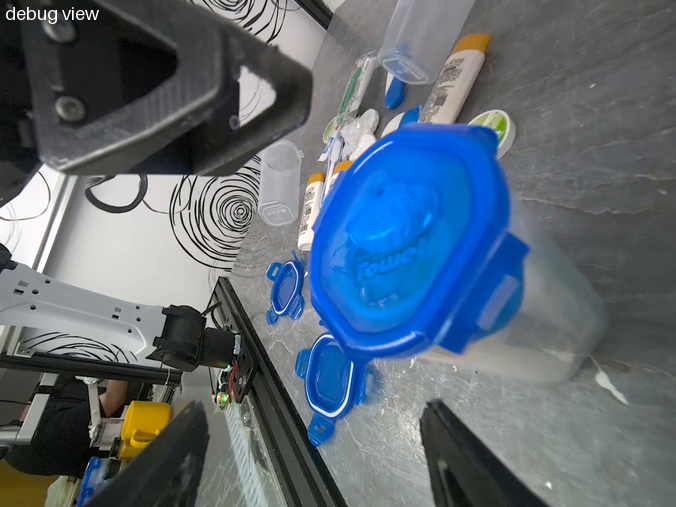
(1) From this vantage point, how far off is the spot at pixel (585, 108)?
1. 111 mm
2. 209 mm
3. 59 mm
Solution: 2.
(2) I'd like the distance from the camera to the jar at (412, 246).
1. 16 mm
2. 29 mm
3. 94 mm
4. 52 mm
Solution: 3.
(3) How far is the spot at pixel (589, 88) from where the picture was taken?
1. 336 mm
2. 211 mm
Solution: 2.
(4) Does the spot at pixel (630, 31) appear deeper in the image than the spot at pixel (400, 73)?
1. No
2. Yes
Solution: 1.
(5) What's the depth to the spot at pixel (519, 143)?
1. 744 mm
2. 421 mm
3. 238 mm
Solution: 3.
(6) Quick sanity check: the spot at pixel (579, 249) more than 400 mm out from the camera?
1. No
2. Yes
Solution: 1.
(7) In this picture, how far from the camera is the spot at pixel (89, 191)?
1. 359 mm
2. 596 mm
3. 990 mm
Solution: 2.
